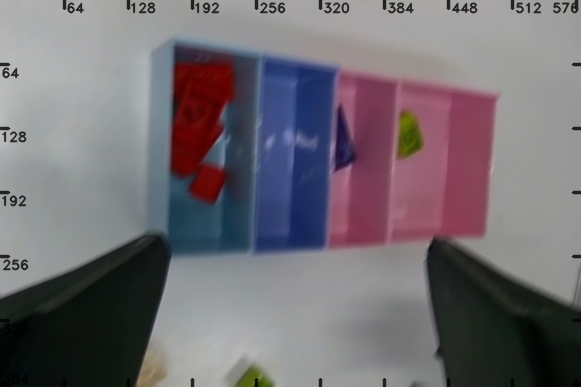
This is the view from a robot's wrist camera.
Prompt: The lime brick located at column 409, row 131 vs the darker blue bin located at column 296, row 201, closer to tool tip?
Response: the darker blue bin

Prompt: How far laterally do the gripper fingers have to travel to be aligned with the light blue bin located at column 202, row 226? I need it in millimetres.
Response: 97 millimeters to the left

